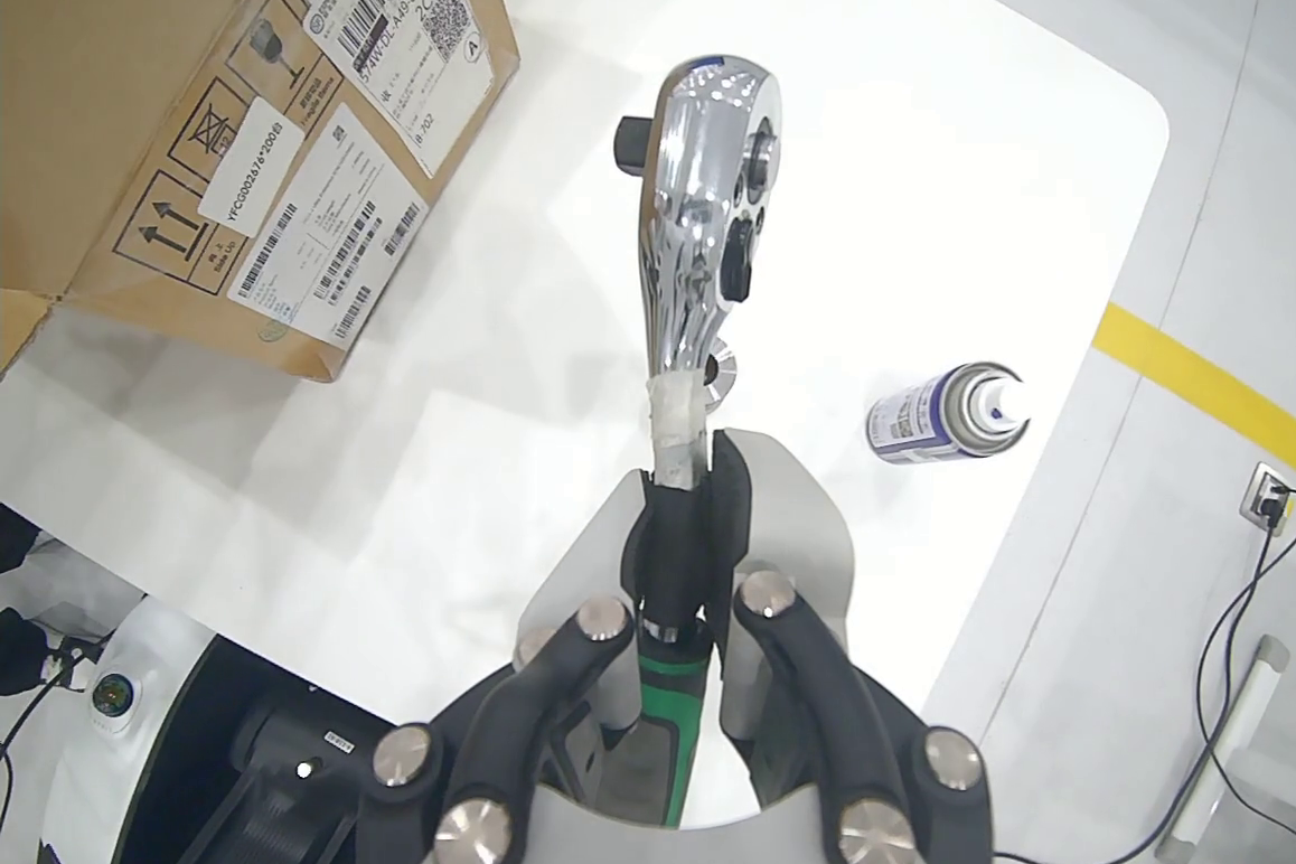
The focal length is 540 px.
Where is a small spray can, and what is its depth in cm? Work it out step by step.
Pixel: (945, 414)
Opposite edges: (941, 373), (950, 460)
Span in the image = sqrt((950 - 941)^2 + (460 - 373)^2) = 87 px
True span ≈ 4.2 cm
Depth = focal length * true span / span in the image = 540 * 4.2 / 87 = 26.1 cm
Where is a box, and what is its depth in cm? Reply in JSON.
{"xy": [247, 112], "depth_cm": 18.8}
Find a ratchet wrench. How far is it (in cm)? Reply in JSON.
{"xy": [704, 225], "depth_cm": 10.2}
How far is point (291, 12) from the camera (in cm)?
18.2
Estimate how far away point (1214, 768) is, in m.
0.92
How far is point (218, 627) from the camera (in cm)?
31.4
